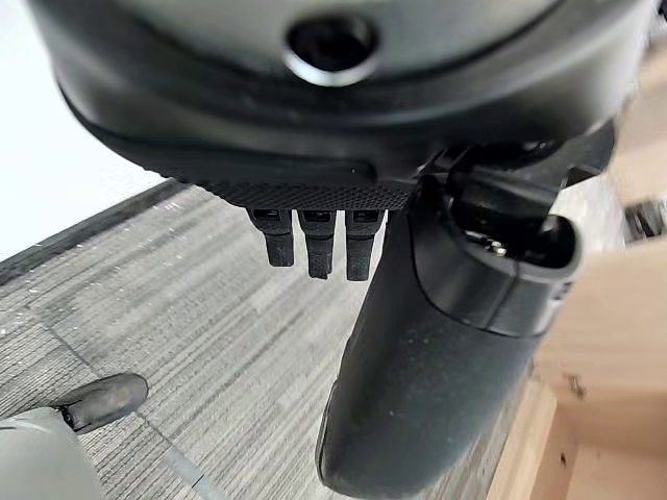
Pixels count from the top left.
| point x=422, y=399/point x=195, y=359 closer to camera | Point x=422, y=399 |
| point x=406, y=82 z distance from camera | 0.044 m |
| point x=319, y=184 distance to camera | 0.062 m |
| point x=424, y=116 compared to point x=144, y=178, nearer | Point x=424, y=116 |
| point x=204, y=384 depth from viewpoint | 0.574 m |
